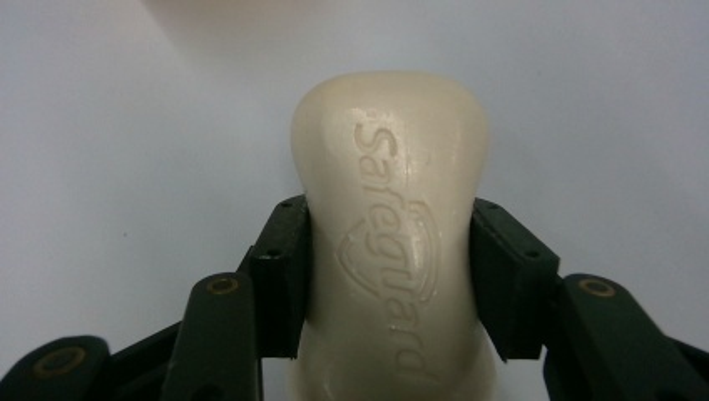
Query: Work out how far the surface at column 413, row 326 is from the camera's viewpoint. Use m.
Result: Looks like 0.068 m.
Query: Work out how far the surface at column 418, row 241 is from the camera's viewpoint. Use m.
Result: Looks like 0.070 m.
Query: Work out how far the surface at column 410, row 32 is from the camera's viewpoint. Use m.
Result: Looks like 0.149 m.
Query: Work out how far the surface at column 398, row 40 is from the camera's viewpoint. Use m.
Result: Looks like 0.148 m.
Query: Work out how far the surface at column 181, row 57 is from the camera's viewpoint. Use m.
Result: Looks like 0.144 m.
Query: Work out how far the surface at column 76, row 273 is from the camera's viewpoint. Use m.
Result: Looks like 0.130 m.
